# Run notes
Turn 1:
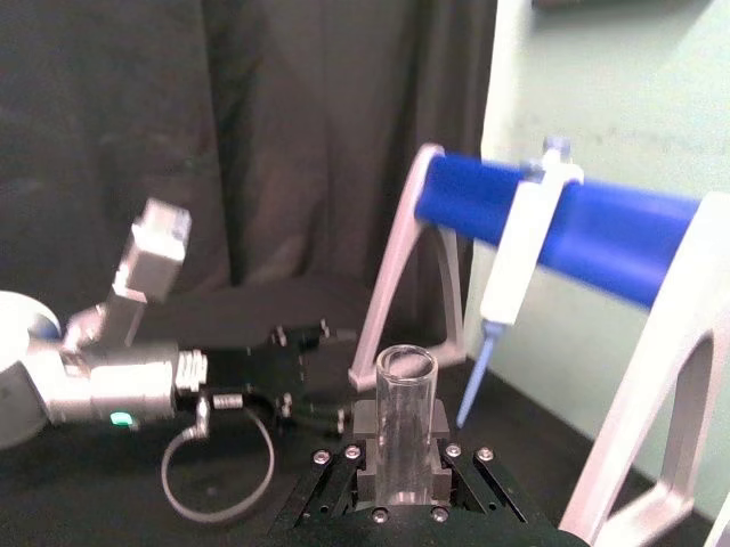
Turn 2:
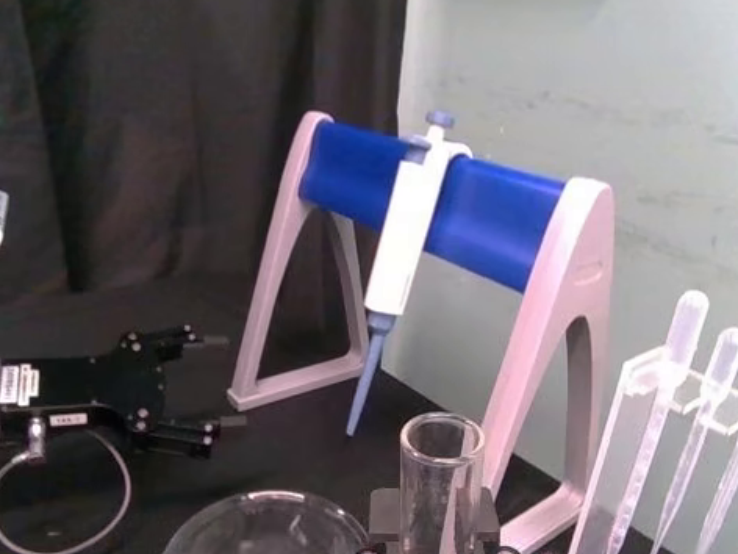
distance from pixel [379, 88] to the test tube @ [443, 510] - 879 mm
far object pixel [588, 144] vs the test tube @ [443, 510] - Pixel [588, 144]
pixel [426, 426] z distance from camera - 134 mm
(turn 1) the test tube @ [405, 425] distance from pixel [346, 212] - 726 mm
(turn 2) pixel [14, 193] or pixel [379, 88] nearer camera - Pixel [14, 193]
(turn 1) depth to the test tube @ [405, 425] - 131 mm
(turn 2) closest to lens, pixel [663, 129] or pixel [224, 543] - Pixel [224, 543]
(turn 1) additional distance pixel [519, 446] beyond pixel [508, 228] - 130 mm
